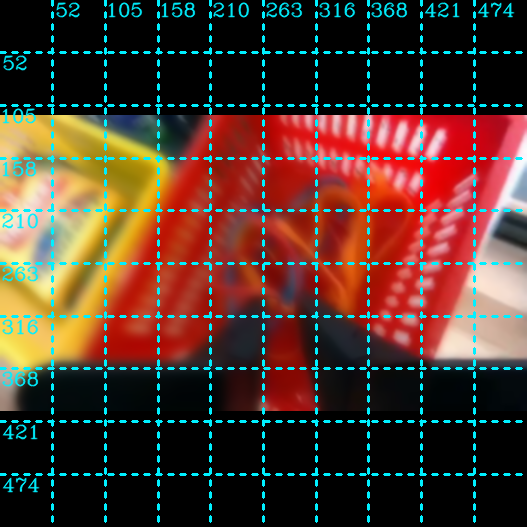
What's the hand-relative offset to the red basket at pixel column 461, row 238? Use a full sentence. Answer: 5.3 cm to the right, 3.3 cm up and 1.4 cm back to get there.
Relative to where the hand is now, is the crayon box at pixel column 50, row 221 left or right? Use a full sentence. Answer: For the crayon box at pixel column 50, row 221, it's left.
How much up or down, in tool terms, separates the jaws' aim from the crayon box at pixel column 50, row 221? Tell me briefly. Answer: Just 2.2 cm up.
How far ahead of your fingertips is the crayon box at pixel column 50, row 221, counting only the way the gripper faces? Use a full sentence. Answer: The crayon box at pixel column 50, row 221 is 5.9 cm ahead.
